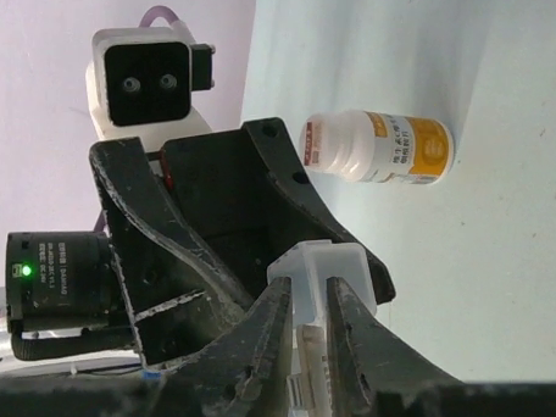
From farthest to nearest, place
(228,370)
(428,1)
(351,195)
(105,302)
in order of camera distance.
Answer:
1. (351,195)
2. (428,1)
3. (105,302)
4. (228,370)

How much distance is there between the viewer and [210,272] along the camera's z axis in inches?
6.98

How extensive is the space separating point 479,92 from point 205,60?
197mm

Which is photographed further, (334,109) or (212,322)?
(334,109)

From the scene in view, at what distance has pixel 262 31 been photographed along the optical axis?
0.718 meters

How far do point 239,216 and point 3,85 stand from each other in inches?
23.16

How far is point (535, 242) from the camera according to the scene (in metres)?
0.313

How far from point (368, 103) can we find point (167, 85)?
26.2cm

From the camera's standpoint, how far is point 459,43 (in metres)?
0.377

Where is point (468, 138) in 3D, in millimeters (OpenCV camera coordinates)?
(136, -50, 367)

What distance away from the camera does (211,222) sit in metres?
0.242

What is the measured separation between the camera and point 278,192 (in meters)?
0.232

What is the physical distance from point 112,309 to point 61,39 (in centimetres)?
53.2

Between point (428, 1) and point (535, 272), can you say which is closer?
point (535, 272)

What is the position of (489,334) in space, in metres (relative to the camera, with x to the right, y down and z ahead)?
(0.144, 0.086, 0.344)

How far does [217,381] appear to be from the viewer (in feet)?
0.249

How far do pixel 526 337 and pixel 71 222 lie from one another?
26.26 inches

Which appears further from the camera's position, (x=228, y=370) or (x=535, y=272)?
(x=535, y=272)

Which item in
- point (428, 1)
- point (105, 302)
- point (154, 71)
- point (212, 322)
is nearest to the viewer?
point (212, 322)

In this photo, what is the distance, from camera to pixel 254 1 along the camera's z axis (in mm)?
777

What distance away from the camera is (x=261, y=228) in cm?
24.8

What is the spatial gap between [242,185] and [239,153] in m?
0.017

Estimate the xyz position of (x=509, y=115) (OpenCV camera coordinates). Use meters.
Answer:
(0.151, -0.061, 0.334)
